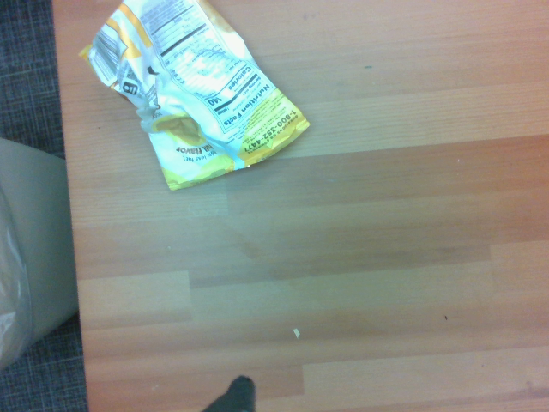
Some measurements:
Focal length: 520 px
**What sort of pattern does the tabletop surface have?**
It has a wood-grain pattern of strips in lighter and darker brown tones.

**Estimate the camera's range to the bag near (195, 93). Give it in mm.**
407

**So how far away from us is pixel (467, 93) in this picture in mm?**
451

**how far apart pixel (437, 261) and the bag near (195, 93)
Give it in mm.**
248

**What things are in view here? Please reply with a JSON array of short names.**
["crumpled snack wrapper", "wooden tabletop", "pale bin-like container", "clear plastic", "dark carpet", "small crumbs", "dark gripper tip"]

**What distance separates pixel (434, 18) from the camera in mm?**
453

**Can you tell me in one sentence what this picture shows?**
A crumpled yellow and white snack wrapper lies on a wooden tabletop, with a pale bin-like container and dark carpet at the left and a dark tip poking in at the bottom.

